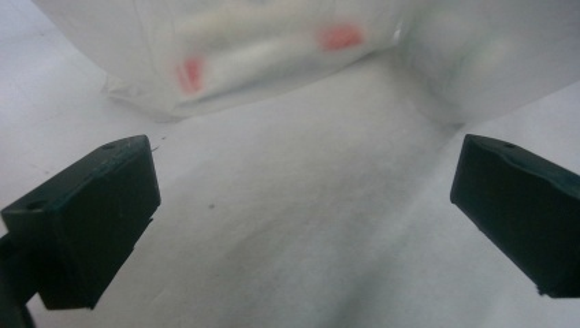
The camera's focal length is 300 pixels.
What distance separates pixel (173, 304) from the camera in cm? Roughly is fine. 11 centimeters.
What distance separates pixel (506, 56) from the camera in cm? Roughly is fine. 20 centimeters.
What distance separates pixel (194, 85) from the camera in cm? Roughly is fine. 17 centimeters.
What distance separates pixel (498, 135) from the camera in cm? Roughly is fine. 16 centimeters.
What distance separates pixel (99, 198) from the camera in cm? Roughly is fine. 6 centimeters.
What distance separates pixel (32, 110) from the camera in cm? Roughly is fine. 16 centimeters.
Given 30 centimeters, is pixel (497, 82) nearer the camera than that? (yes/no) Yes.
